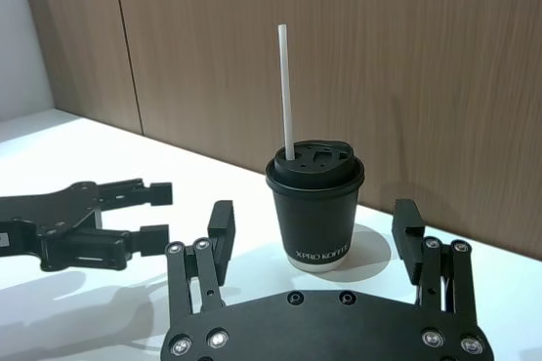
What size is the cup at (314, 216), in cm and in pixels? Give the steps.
Real size ≈ 12.3 cm
Opposite edges: (314, 140), (314, 271)
Apparent size = 271 - 140 = 131 px
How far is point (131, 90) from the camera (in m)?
0.71
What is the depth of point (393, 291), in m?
0.34
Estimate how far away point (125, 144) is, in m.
0.69
